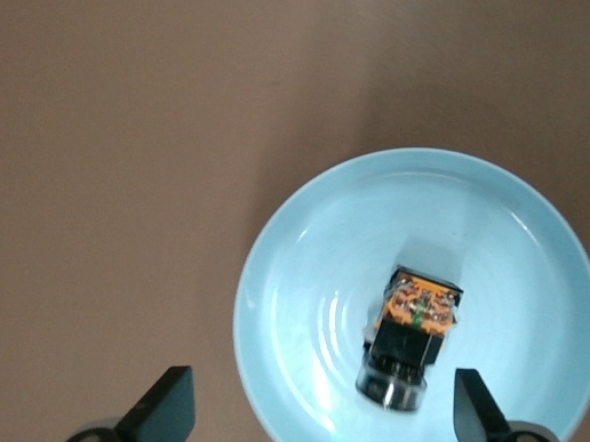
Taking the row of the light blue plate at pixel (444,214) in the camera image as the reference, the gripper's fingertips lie below it.
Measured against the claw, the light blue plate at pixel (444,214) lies right.
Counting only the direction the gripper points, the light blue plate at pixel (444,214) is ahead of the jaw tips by 74 millimetres.
